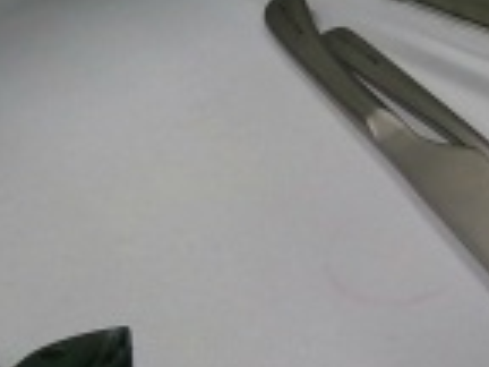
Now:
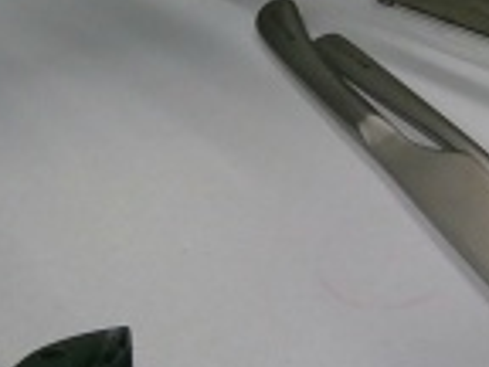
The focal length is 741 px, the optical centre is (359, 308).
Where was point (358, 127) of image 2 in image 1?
[366, 121]
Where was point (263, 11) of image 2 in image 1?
[271, 4]
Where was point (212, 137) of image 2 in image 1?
[219, 130]
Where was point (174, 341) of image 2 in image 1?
[180, 335]
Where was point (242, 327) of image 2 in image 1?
[248, 322]
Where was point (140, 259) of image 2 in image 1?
[146, 252]
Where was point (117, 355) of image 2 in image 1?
on the gripper
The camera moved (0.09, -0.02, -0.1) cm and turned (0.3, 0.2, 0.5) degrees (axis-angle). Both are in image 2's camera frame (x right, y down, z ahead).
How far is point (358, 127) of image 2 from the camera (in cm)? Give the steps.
Same point in image 1: (366, 121)
Lens distortion: small
With the camera's turn undone = (366, 121) rotated by (-0.3, -0.2, -0.5) degrees = (362, 125)
Parallax in x = 362 - 358 = 4 px, too small to triangulate
Depth ≈ 23.5 cm
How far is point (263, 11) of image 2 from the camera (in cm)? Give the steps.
Same point in image 1: (271, 4)
Lens distortion: small
With the camera's turn undone = (271, 4) rotated by (-0.3, -0.2, -0.5) degrees = (266, 9)
Parallax in x = 266 - 263 = 3 px, too small to triangulate
Depth ≈ 30.0 cm
